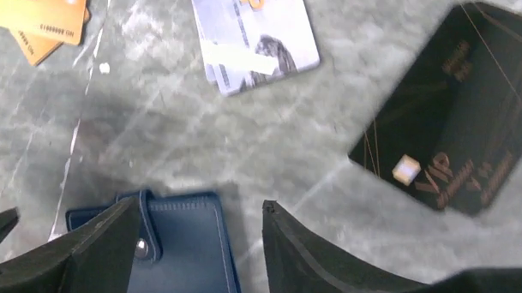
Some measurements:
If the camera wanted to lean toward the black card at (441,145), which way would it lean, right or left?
right
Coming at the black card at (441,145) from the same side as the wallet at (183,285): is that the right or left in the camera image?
left
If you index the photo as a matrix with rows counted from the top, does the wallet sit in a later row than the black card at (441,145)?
yes
